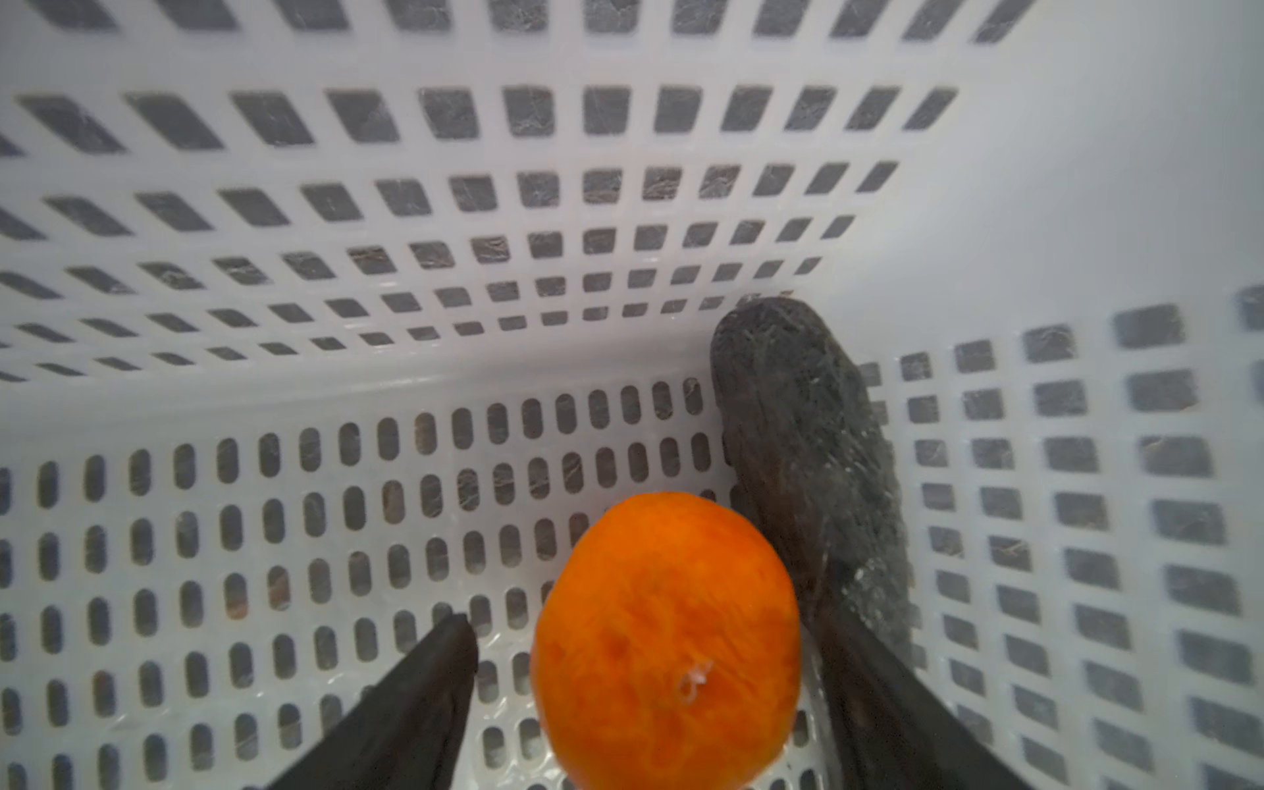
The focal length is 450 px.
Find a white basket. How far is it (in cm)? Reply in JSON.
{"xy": [349, 218], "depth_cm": 6.9}
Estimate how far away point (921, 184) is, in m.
0.082
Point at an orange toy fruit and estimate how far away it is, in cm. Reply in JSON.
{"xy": [664, 654], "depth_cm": 8.4}
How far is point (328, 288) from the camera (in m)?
0.083
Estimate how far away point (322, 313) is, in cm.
9.0
